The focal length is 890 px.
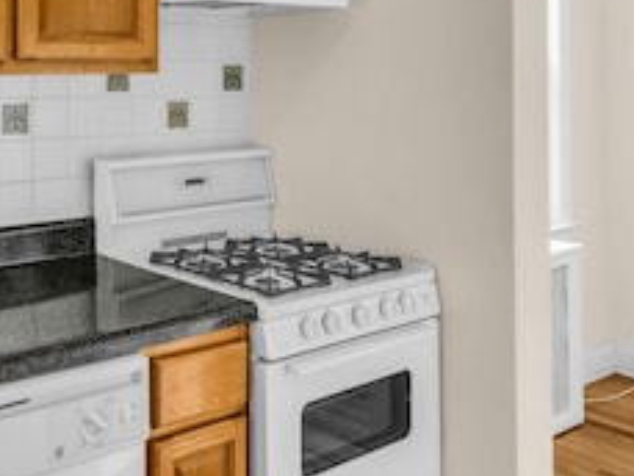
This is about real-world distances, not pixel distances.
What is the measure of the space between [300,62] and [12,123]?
88 centimetres

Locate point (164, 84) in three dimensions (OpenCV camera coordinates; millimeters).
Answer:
(-436, -441, 2537)

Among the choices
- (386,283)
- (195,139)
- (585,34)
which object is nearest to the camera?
(386,283)

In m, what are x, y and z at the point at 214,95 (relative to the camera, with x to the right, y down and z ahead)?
(-0.31, -0.43, 2.70)

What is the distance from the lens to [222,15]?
2648mm

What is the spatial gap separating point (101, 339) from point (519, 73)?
3.80ft

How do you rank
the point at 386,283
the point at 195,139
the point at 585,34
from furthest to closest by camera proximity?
the point at 585,34 > the point at 195,139 > the point at 386,283

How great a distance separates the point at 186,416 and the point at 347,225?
2.88 ft

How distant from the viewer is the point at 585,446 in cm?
374

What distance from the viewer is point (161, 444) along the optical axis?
1.86 m

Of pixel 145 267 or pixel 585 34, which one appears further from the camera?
pixel 585 34

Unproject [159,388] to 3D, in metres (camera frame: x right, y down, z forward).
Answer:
(-0.32, 0.30, 1.83)

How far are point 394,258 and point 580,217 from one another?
202cm

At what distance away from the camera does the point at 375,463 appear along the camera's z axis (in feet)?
7.45

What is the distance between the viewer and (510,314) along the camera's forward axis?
2.30m

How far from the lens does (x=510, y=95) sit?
7.24 ft

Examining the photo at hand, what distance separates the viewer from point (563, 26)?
4.07 metres

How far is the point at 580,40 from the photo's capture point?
4.18m

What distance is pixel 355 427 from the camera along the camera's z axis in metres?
2.24

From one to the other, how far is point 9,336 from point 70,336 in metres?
0.12

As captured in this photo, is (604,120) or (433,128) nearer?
(433,128)

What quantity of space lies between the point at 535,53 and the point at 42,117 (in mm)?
1222

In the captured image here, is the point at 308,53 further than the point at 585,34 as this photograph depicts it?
No
